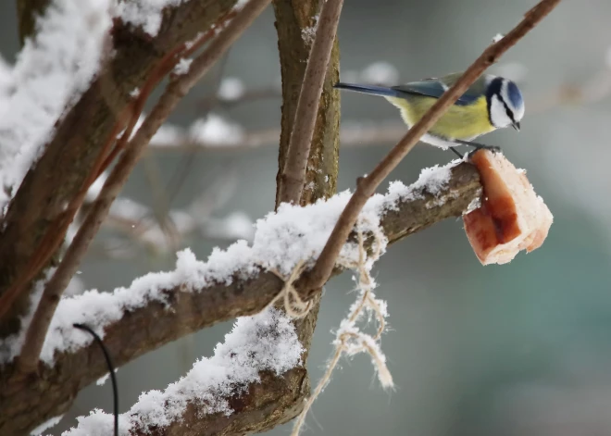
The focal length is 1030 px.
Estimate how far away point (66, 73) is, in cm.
35.3
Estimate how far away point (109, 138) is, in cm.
35.1
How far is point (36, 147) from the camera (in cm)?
35.6
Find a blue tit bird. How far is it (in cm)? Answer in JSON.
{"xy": [462, 114], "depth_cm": 59.3}
